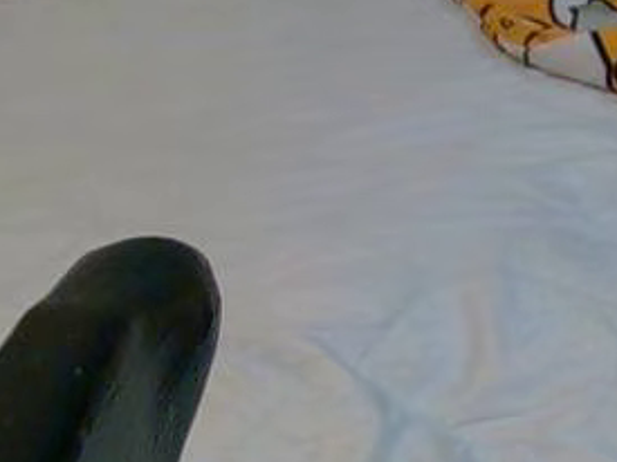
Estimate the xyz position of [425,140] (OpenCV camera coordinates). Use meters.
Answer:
(0.083, -0.064, 0.642)

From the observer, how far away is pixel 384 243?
1.782 ft

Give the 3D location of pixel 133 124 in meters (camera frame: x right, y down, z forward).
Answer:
(-0.139, -0.085, 0.746)

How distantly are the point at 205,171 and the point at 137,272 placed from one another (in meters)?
0.57

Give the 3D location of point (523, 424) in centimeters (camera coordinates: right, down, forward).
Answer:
(9.6, 8.6, 40.4)

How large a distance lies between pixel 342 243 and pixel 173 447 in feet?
1.50

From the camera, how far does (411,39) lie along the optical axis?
0.80 m

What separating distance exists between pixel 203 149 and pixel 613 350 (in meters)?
0.36

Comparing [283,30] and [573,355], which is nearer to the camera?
[573,355]

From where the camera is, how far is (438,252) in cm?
52.5

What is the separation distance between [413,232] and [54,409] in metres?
0.49

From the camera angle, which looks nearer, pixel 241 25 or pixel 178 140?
pixel 178 140

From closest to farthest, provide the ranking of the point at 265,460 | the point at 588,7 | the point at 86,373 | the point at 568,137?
1. the point at 86,373
2. the point at 265,460
3. the point at 568,137
4. the point at 588,7

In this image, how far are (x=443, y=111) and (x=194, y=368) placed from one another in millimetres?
595

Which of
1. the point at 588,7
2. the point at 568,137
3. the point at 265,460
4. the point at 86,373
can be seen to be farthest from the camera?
the point at 588,7

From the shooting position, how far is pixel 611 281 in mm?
475

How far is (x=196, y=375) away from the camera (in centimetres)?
10.1

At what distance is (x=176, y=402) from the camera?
0.310 ft

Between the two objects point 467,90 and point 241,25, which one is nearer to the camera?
point 467,90

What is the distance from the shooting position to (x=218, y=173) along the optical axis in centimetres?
65.3

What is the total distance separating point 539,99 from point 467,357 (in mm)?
281

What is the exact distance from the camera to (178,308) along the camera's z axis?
9.3 cm

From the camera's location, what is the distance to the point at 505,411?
41.2 centimetres
